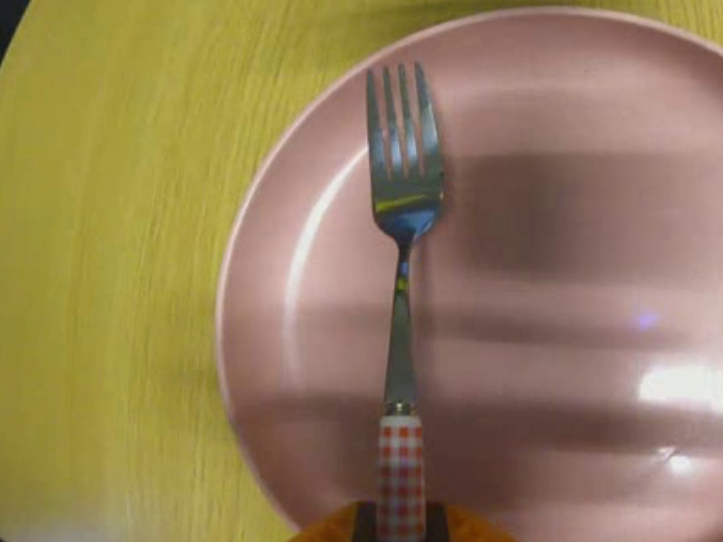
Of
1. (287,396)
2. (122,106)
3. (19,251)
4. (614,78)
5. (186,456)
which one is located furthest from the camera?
(19,251)

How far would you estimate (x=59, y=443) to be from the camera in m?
0.261

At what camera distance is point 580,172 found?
0.159 meters

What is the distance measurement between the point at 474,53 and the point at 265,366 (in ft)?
0.452

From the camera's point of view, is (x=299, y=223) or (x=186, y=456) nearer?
(x=299, y=223)

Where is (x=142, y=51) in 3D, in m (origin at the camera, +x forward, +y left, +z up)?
(0.271, 0.125, 0.142)

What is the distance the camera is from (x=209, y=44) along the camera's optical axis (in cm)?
24.7

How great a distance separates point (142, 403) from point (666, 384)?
21.3 cm

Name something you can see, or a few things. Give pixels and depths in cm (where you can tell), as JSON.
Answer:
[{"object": "pink plate", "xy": [664, 175], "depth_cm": 14.8}, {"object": "fork", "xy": [405, 327]}]

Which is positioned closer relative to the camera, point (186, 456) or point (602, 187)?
point (602, 187)

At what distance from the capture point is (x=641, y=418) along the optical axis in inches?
5.61

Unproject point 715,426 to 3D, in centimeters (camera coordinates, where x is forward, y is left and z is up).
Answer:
(13.1, -10.3, -5.1)

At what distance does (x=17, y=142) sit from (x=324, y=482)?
0.327m

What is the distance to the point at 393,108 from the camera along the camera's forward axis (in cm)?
17.3

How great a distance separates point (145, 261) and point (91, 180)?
0.074m

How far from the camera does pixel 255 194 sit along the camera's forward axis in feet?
0.576

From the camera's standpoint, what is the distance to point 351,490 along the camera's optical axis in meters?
0.169

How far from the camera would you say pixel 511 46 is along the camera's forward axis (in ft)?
0.531
